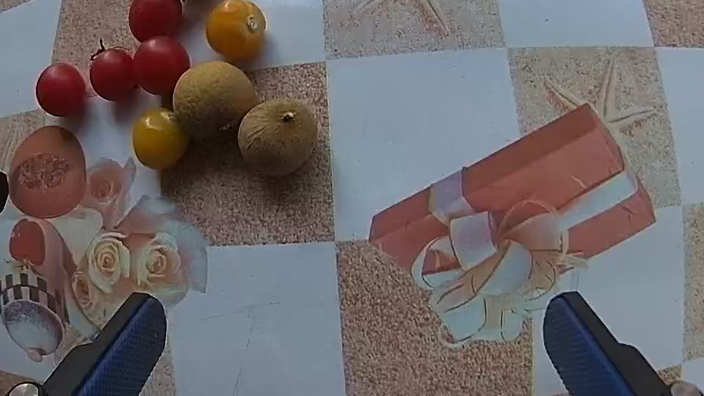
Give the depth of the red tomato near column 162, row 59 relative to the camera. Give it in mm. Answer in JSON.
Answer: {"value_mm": 149}
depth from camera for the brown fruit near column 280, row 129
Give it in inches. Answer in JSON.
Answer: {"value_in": 5.4}
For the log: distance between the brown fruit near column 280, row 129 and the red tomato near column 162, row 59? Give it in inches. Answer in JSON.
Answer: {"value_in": 2.2}
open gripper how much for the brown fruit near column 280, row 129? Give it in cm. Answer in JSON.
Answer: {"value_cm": 2.5}
